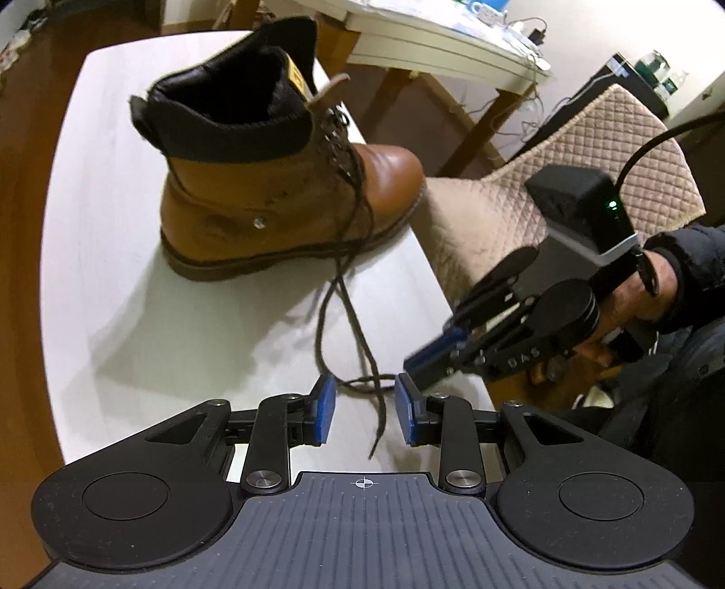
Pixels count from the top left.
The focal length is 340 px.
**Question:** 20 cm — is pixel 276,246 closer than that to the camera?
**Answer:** No.

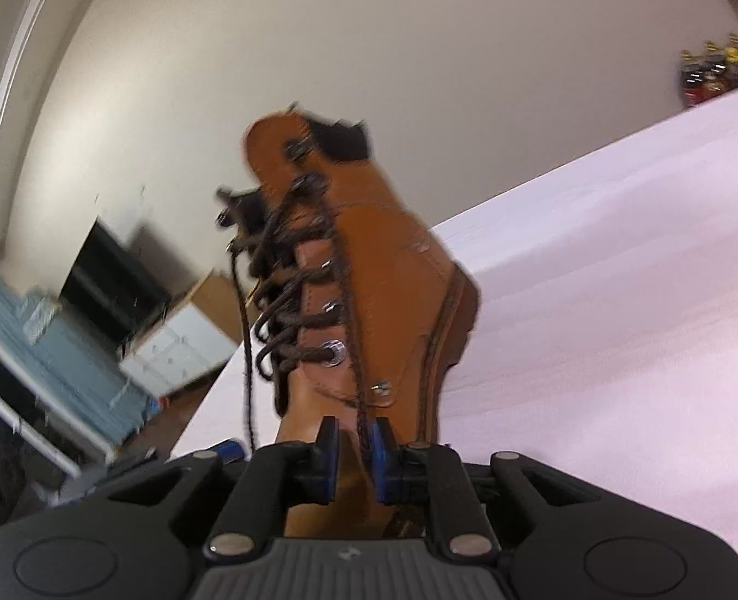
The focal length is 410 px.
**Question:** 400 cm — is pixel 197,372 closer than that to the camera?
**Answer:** Yes.

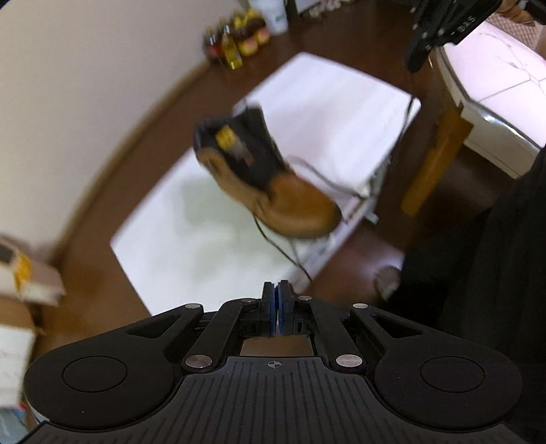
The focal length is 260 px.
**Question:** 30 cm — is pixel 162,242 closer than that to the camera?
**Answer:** No.

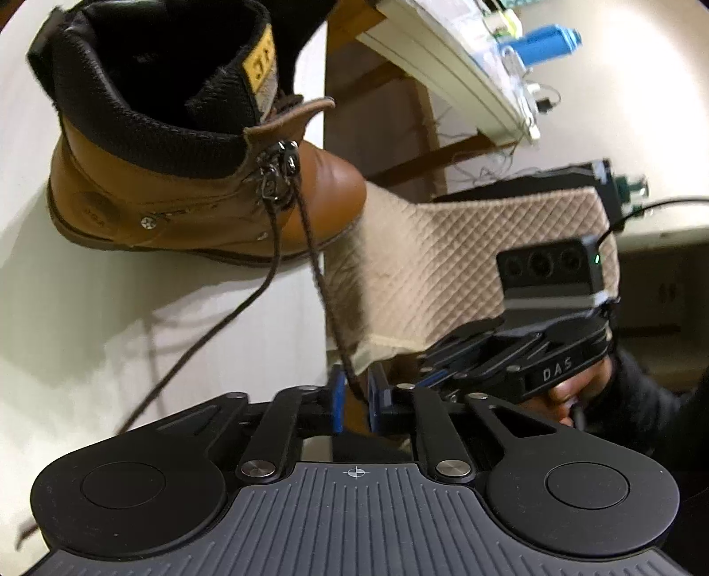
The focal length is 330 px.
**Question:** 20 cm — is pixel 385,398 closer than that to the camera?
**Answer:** Yes.

